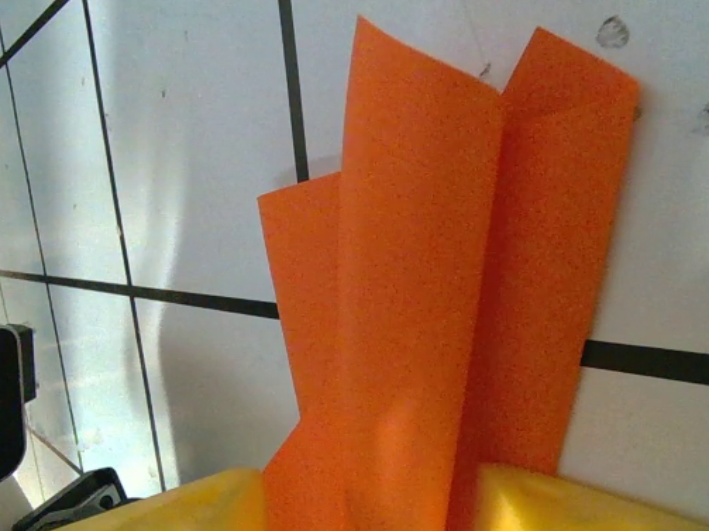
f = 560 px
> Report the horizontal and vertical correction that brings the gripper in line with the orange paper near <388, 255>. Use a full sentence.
Depth aside, aligning with the orange paper near <388, 255> needs a move of 0 centimetres to the right and 4 centimetres up.
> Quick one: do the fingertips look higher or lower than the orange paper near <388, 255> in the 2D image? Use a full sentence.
In the 2D image, the fingertips appear lower than the orange paper near <388, 255>.
